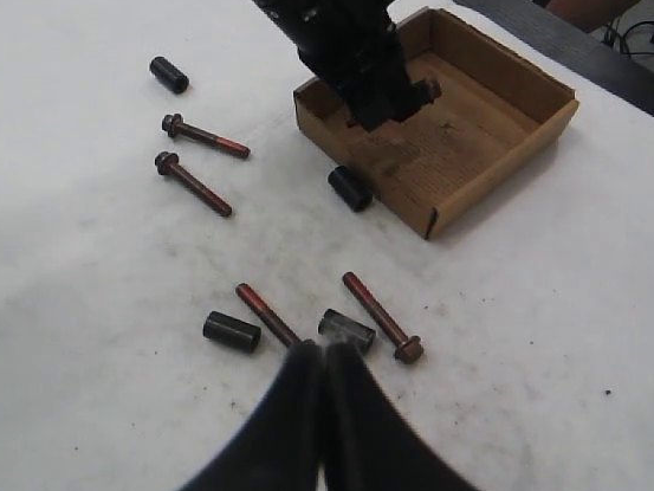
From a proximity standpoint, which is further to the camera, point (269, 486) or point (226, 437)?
point (226, 437)

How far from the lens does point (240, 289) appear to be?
39.2 centimetres

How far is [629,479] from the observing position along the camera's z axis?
1.082 feet

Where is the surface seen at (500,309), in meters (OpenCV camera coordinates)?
(0.115, 0.042, 0.385)

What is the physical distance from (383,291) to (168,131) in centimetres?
21.7

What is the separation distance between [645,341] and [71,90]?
485 mm

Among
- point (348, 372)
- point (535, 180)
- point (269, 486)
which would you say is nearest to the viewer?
point (269, 486)

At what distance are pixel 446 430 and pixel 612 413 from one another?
98 mm

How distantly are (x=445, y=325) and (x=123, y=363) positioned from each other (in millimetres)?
208

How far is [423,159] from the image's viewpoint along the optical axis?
45.0 cm

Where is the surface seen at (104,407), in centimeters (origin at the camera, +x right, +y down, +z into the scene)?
(-13.6, 9.9, 36.1)

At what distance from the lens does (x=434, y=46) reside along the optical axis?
0.506m

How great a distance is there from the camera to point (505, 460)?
337 mm

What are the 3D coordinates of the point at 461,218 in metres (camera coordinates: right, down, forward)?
(0.099, -0.020, 0.423)

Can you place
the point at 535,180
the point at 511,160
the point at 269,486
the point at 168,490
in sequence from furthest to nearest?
1. the point at 535,180
2. the point at 511,160
3. the point at 168,490
4. the point at 269,486

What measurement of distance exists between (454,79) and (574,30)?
0.421 ft

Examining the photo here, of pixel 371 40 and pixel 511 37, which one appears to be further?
pixel 511 37

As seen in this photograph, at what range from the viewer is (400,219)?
424 millimetres

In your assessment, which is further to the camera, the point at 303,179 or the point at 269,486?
the point at 303,179

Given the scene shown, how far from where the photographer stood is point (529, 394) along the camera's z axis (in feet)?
1.168

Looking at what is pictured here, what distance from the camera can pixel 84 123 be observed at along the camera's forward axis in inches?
19.01

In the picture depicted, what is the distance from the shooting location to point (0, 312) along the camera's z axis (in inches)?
15.60
